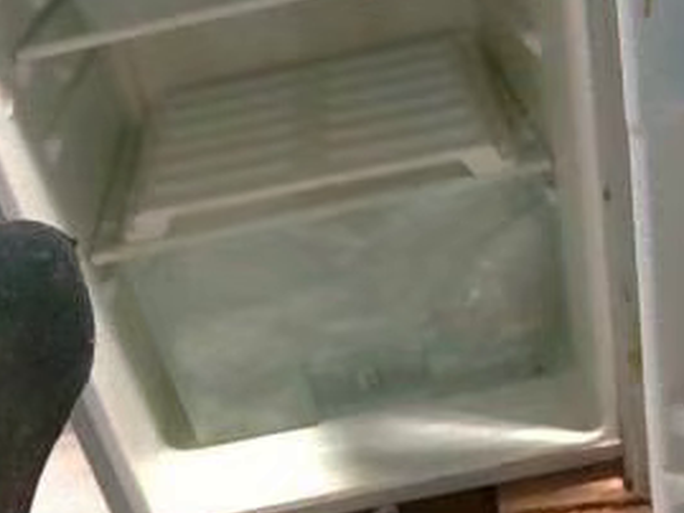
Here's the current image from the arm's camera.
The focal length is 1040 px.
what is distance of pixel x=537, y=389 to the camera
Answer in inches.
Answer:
about 36.3 inches
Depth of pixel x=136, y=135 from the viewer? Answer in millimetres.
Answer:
about 957 millimetres
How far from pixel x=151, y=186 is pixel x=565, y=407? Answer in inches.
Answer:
about 15.8 inches
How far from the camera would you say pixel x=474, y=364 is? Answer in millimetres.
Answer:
about 928 millimetres
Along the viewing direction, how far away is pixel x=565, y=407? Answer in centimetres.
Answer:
about 90.1 centimetres
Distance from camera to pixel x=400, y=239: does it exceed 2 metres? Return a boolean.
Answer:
false
